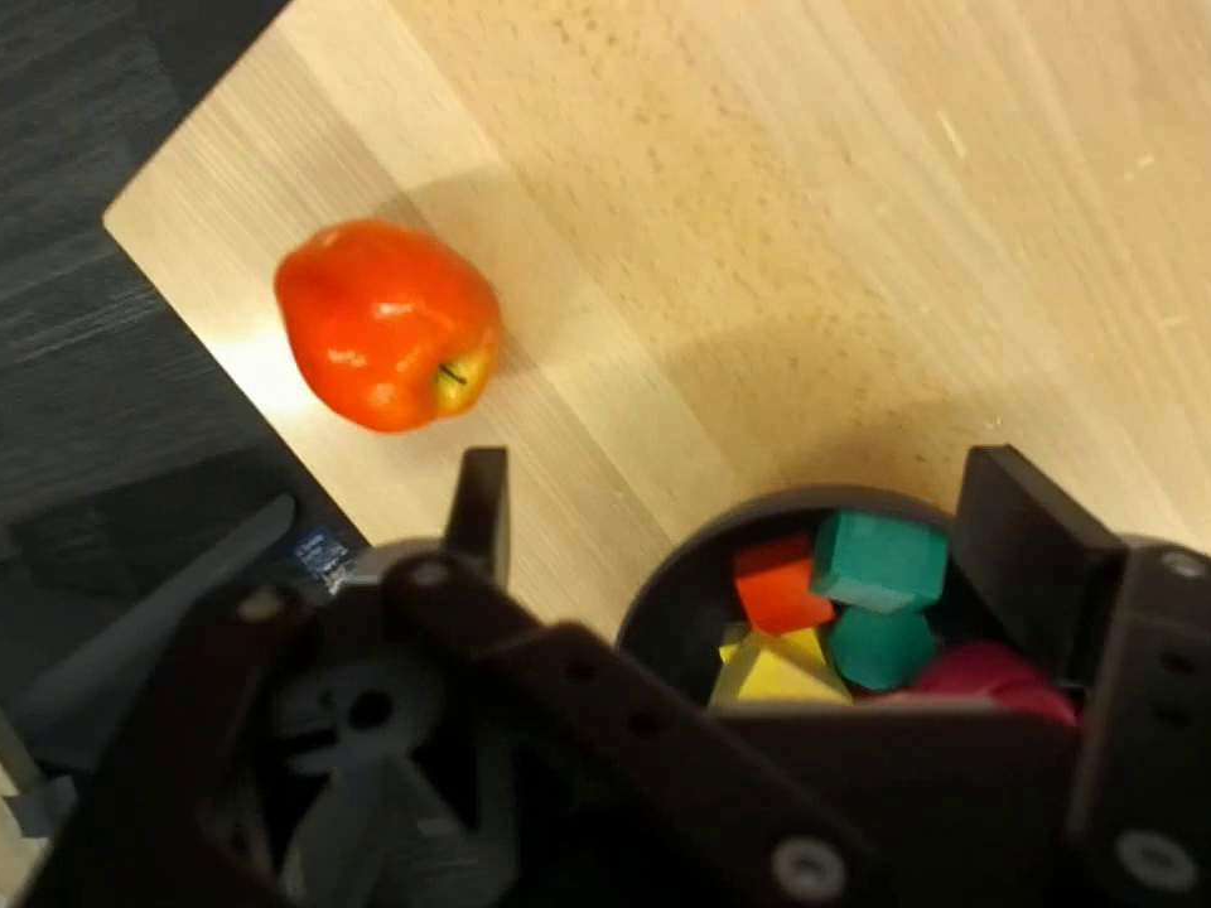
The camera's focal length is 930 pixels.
Query: Teleop here, how wide is the orange-red apple so I can set the jaws? Report lengths in cm. Answer in JSON.
Result: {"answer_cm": 7.6}
